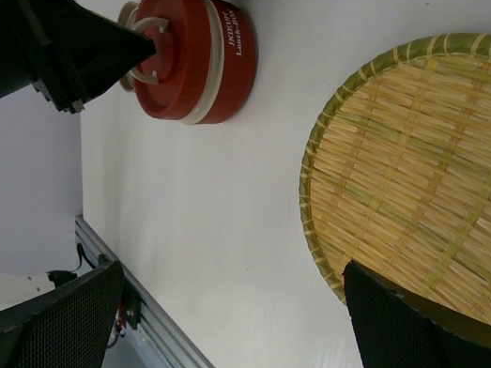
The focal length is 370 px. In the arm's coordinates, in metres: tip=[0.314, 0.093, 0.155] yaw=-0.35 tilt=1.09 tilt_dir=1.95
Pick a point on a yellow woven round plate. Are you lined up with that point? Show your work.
Yellow woven round plate: pixel (421, 189)
Spot straight below the gripper: (400, 229)
Gap right in the picture ≈ 0.012 m
Gap up in the picture ≈ 0.027 m
Picture right, in the arm's axes = (cos(yaw), sin(yaw)) = (cos(-0.35), sin(-0.35)) = (0.939, -0.343)
Picture up, in the arm's axes = (-sin(yaw), cos(yaw)) = (0.343, 0.939)
Move = gap right × picture right + gap up × picture up = 0.012 × (0.939, -0.343) + 0.027 × (0.343, 0.939) = (0.021, 0.021) m
Target = tip + move = (0.314, 0.093) + (0.021, 0.021) = (0.335, 0.114) m
Length of the move = √(0.021² + 0.021²) = 0.030 m
Lined up (within 0.02 m)? 0.030 ≥ 0.02, so no
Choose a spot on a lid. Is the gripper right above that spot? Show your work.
Lid: pixel (178, 63)
Spot straight below the gripper: (400, 229)
Gap right in the picture ≈ -0.161 m
Gap up in the picture ≈ 0.120 m
Picture right, in the arm's axes = (cos(yaw), sin(yaw)) = (cos(-0.35), sin(-0.35)) = (0.939, -0.343)
Picture up, in the arm's axes = (-sin(yaw), cos(yaw)) = (0.343, 0.939)
Move = gap right × picture right + gap up × picture up = -0.161 × (0.939, -0.343) + 0.120 × (0.343, 0.939) = (-0.110, 0.168) m
Target = tip + move = (0.314, 0.093) + (-0.110, 0.168) = (0.204, 0.261) m
Length of the move = √((-0.110)² + 0.168²) = 0.201 m
Lined up (within 0.02 m)? 0.201 ≥ 0.02, so no
